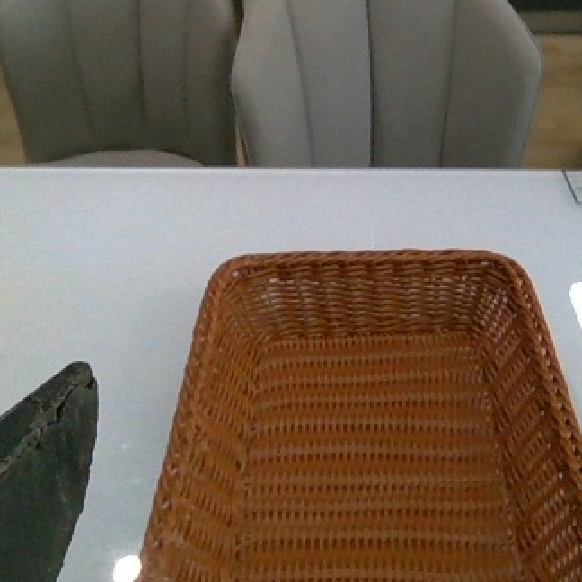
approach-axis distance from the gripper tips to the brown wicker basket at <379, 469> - 10 in
